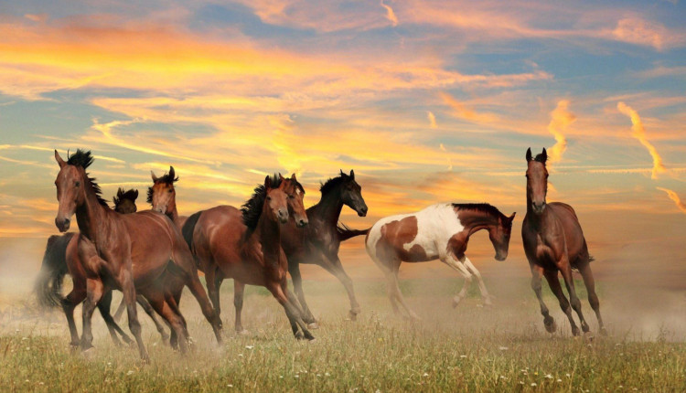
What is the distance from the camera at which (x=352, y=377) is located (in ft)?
29.3

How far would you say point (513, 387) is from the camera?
8.45 m

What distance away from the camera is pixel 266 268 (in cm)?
1197

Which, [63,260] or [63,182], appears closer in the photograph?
[63,182]

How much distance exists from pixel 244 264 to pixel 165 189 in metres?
2.23

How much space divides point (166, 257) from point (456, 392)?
485cm

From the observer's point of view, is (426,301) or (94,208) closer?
(94,208)

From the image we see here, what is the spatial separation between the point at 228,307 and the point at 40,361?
385 inches

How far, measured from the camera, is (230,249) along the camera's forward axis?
12812 mm

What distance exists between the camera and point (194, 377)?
8875 millimetres

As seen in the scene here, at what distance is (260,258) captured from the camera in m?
12.1

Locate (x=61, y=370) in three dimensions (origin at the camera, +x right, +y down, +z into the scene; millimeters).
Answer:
(-3606, 2234, 9383)

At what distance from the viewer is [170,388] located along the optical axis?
27.5ft

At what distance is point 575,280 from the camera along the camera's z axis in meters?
30.1

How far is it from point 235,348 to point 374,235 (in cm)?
756

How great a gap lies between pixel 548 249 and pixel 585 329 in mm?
1516

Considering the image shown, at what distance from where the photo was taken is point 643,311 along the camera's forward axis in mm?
19219

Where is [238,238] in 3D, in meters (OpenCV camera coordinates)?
(-1.82, 0.74, 12.70)

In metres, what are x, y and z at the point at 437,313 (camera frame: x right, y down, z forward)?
(2.29, 2.85, 17.73)

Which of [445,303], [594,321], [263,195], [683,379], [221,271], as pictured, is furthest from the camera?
[445,303]

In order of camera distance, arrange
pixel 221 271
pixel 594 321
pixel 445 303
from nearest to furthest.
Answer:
pixel 221 271
pixel 594 321
pixel 445 303

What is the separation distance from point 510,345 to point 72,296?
23.3 feet

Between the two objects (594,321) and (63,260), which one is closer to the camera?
(63,260)
